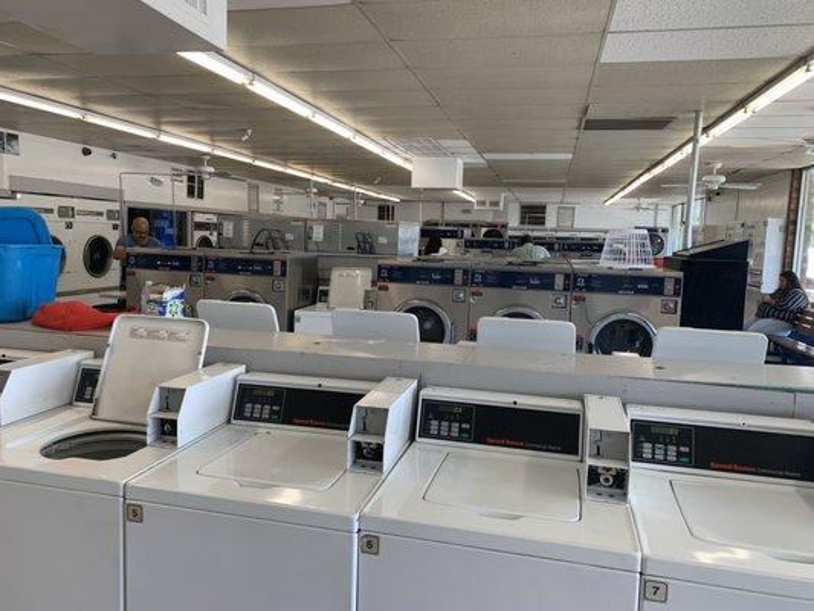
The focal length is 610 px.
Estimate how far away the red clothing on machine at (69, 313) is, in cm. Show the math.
Edges: (33, 315), (117, 315)
Actual size ≈ 35.5 cm
Apparent size = 117 − 33 = 84 px
Distance from the camera = focal length × actual size / apparent size = 610 × 35.5 / 84 = 257.8 cm
